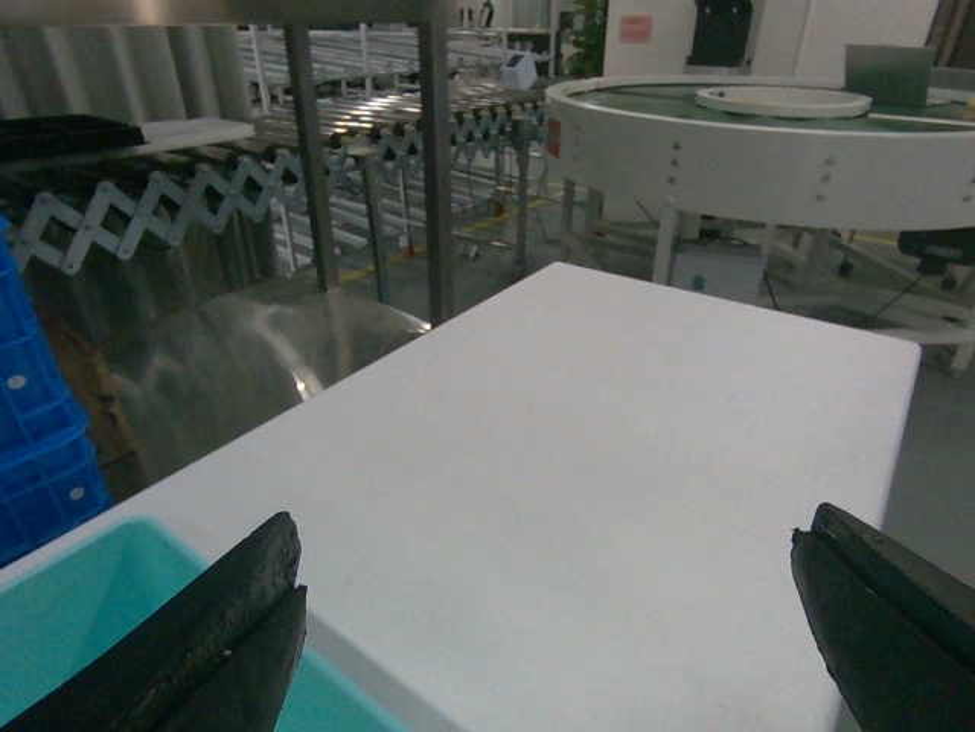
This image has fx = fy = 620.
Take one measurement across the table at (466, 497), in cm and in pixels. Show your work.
Actual size ~ 60.9 cm
Edge pixels: (136, 497), (888, 497)
Size in pixels = 888 - 136 = 752 px
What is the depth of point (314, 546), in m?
0.45
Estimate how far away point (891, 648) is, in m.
0.08
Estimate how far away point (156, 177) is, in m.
1.37
